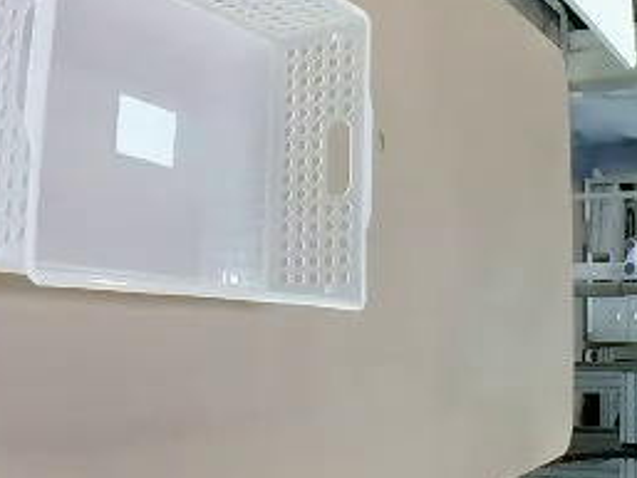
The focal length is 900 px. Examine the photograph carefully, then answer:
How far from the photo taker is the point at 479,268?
3.130 feet

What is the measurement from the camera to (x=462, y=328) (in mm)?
915

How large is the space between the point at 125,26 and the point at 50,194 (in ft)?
0.392

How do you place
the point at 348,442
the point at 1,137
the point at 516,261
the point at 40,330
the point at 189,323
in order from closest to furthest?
the point at 1,137 → the point at 40,330 → the point at 189,323 → the point at 348,442 → the point at 516,261

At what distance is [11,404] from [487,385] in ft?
2.046

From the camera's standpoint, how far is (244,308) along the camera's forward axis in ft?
2.017

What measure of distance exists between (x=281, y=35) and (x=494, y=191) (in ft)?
1.417

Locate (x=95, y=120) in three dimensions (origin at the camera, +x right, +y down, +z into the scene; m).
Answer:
(-0.130, -0.070, 0.509)

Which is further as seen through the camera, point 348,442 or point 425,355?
point 425,355

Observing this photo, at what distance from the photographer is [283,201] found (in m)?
0.646

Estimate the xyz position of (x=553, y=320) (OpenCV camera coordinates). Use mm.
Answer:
(312, 107, 1160)

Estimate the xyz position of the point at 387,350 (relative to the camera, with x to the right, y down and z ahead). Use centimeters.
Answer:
(6.0, 9.7, 77.9)

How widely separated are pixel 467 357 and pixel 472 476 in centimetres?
13.1

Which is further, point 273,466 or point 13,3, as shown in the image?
point 273,466

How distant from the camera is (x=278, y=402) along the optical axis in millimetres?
646

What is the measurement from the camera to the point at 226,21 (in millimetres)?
612

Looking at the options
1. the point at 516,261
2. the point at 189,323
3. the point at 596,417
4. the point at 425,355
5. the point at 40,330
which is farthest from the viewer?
the point at 596,417

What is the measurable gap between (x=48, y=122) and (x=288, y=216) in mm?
215

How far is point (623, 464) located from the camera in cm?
275.9

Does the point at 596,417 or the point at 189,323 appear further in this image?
the point at 596,417

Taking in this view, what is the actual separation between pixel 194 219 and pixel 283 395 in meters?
0.155

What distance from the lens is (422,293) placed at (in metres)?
0.845

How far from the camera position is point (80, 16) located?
19.64 inches
